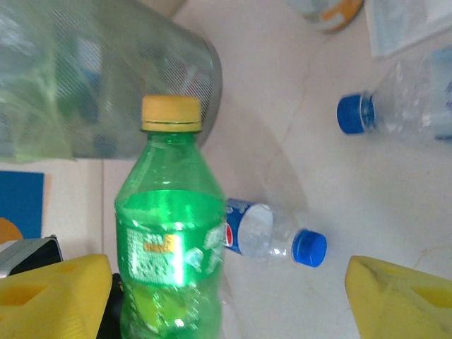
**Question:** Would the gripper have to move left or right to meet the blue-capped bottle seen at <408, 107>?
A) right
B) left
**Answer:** A

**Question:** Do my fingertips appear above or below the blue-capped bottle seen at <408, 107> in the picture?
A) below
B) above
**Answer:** A

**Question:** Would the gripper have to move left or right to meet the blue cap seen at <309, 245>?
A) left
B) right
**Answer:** B

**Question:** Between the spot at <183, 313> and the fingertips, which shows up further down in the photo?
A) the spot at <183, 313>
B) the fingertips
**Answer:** A

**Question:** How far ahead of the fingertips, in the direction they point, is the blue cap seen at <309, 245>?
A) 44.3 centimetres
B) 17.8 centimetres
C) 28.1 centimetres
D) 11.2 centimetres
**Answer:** D

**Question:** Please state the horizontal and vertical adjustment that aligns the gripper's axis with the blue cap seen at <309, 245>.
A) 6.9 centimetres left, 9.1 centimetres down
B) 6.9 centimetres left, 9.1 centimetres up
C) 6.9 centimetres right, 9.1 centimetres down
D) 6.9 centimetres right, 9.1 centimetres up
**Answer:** C

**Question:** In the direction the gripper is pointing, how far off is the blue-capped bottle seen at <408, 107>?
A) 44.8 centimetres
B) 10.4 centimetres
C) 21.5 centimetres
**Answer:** B

